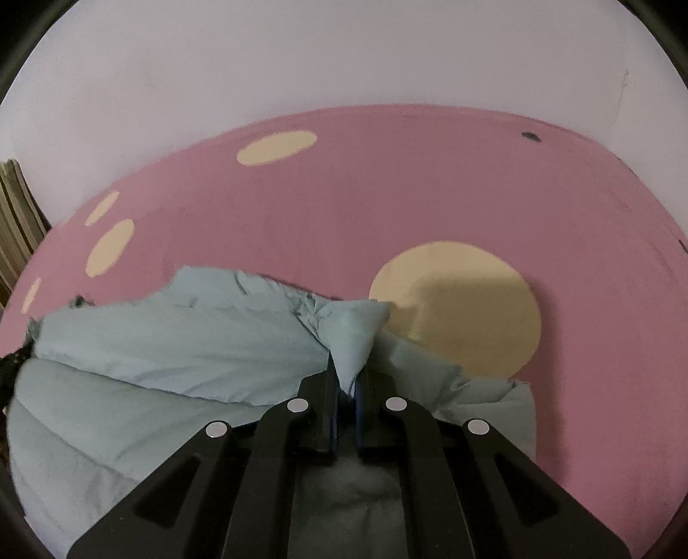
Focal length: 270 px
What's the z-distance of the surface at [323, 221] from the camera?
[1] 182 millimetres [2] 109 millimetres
[1]
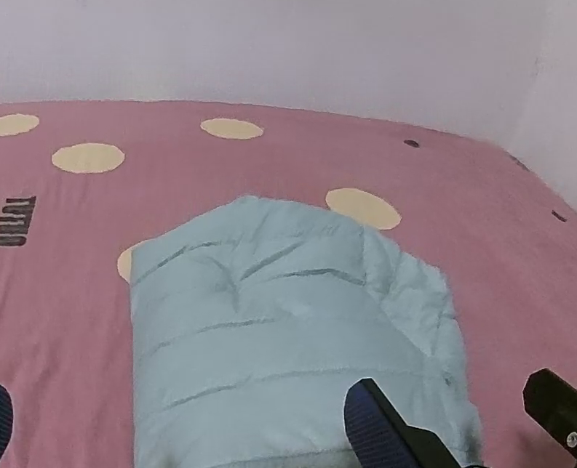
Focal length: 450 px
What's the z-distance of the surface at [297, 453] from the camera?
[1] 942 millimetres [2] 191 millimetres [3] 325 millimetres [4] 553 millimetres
[2]
